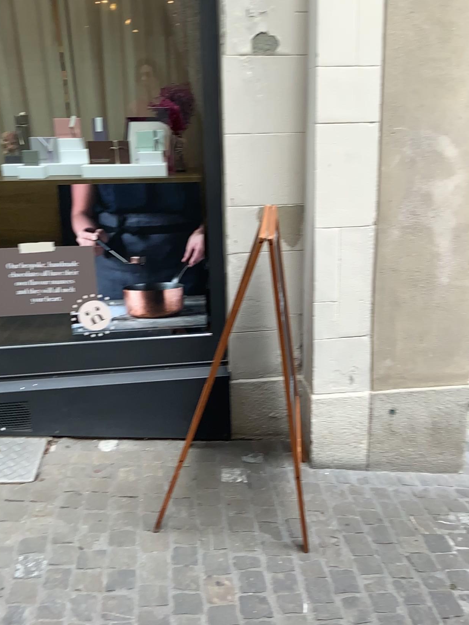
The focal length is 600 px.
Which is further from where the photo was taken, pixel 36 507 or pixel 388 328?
pixel 388 328

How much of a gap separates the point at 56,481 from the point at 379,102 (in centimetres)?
196

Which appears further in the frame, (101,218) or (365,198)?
(101,218)

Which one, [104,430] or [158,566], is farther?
[104,430]

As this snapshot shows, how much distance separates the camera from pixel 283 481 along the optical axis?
2.56 metres

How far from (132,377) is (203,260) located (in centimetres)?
63

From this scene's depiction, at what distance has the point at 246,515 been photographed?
234 centimetres

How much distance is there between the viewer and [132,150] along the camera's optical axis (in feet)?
9.57

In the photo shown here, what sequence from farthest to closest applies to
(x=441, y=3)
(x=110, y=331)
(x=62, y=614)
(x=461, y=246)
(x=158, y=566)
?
(x=110, y=331), (x=461, y=246), (x=441, y=3), (x=158, y=566), (x=62, y=614)

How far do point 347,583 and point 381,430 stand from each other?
0.80m

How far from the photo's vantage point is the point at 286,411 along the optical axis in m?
2.38

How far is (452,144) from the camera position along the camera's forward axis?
7.77ft

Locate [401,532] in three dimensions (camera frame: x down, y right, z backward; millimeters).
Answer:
(855, 650, -2345)

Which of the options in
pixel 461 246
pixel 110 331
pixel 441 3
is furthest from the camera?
pixel 110 331

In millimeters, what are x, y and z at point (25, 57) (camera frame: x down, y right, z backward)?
(-1228, -1005, -2890)

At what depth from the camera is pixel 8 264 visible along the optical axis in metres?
2.59

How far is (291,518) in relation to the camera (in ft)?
7.63

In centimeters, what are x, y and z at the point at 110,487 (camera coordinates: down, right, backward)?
(70, -49, -243)

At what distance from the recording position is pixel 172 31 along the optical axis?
9.60ft

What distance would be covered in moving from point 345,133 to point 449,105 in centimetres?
42

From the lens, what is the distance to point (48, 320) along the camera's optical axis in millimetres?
2761

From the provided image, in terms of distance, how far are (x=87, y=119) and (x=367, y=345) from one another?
5.75 feet

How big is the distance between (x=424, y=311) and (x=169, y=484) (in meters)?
1.28
